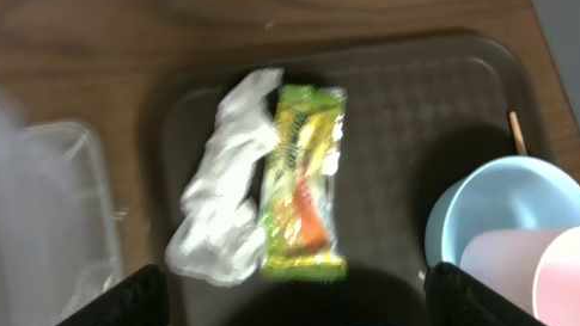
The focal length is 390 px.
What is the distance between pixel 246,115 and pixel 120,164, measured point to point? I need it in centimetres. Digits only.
9.3

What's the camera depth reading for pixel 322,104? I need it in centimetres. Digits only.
26.1

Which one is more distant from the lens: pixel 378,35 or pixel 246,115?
pixel 378,35

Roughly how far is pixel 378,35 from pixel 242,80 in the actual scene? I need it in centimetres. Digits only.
11.7

